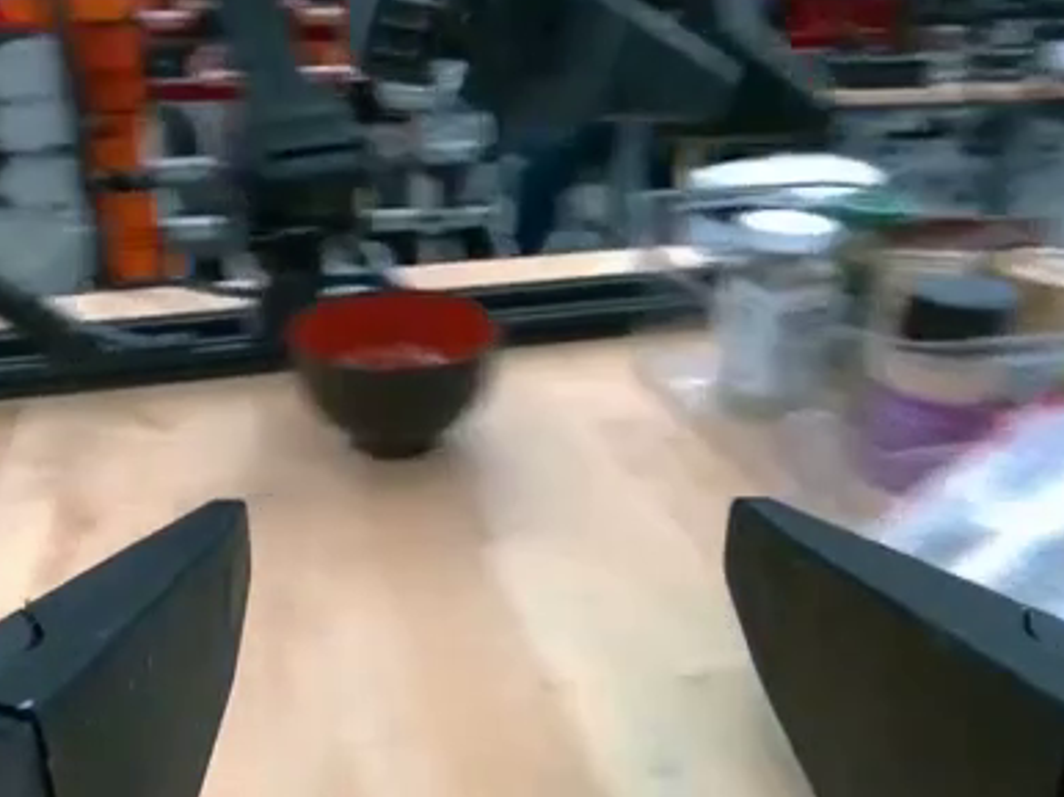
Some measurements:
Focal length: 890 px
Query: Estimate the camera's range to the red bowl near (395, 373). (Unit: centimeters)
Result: 43.4 centimeters
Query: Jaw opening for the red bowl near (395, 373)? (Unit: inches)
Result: 3.6 inches
